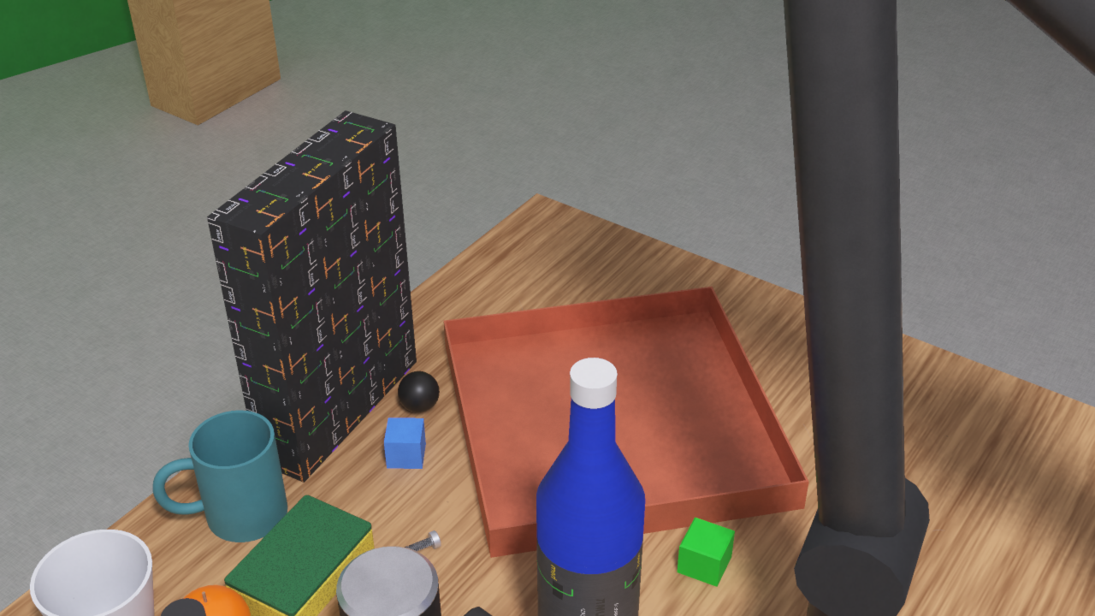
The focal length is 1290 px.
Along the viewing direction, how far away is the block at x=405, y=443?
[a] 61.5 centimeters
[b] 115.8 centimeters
[b]

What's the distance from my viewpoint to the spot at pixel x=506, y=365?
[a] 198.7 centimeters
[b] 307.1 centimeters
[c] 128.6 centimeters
[c]

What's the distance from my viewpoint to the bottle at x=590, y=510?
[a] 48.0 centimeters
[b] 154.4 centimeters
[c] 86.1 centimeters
[c]

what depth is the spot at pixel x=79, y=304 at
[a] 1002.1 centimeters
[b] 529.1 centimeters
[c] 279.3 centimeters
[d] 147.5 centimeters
[c]

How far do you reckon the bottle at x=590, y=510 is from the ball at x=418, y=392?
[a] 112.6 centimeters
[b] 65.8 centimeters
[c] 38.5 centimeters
[c]

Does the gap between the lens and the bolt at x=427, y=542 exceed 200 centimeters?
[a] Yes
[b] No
[b]

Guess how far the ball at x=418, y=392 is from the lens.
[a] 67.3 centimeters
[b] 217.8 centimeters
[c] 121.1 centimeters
[c]

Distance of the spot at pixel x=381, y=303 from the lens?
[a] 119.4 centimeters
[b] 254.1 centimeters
[a]

